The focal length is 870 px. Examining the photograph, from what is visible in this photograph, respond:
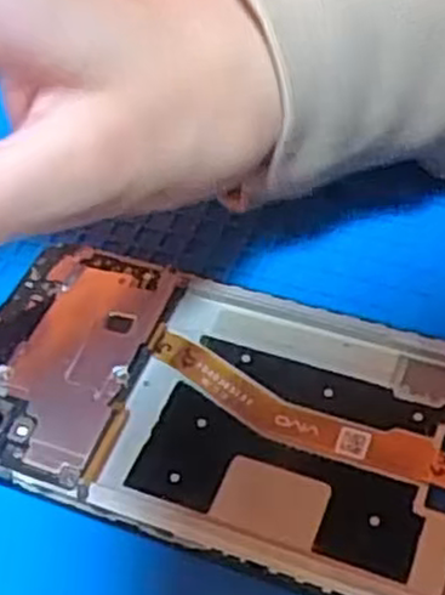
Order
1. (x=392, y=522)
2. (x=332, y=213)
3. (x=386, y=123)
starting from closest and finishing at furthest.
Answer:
(x=392, y=522) → (x=386, y=123) → (x=332, y=213)

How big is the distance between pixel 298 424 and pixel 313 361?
0.75 inches

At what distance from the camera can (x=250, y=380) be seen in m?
0.217

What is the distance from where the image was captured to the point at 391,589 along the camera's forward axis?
0.582 feet

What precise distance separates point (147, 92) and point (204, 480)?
8.8cm

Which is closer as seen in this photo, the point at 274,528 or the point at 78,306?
the point at 274,528

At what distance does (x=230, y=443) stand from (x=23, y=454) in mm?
49

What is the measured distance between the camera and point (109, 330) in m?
0.222

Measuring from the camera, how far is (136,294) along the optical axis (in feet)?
0.749

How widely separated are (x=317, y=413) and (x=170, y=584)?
0.052m

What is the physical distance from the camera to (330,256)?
0.245 m

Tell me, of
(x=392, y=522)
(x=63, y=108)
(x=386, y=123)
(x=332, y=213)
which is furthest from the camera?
(x=332, y=213)

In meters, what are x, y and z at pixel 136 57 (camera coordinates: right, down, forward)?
(-0.017, -0.047, 0.170)

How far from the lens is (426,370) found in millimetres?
213

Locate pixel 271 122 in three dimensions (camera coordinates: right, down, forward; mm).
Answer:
(11, -39, 194)

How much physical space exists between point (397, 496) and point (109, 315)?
0.085m

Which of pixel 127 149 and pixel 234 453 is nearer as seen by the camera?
pixel 127 149

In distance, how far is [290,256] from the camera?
24.6 cm

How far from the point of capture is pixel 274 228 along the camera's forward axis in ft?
0.828

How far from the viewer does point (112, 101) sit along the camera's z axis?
169 mm

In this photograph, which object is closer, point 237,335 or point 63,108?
point 63,108

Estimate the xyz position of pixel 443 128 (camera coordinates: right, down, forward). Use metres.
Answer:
(0.055, -0.042, 0.217)

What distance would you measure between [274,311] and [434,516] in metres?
0.067
